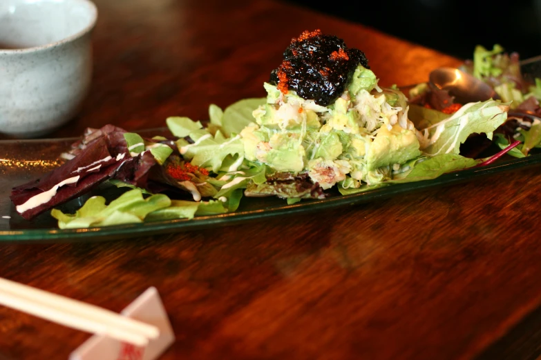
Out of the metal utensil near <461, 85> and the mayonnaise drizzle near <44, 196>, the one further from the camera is the metal utensil.
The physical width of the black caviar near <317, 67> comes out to 5.5 centimetres.
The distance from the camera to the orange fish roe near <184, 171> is 49.2 centimetres.
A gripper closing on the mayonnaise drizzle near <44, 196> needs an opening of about 0.6 centimetres.
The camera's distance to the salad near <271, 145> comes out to 47.7 centimetres.
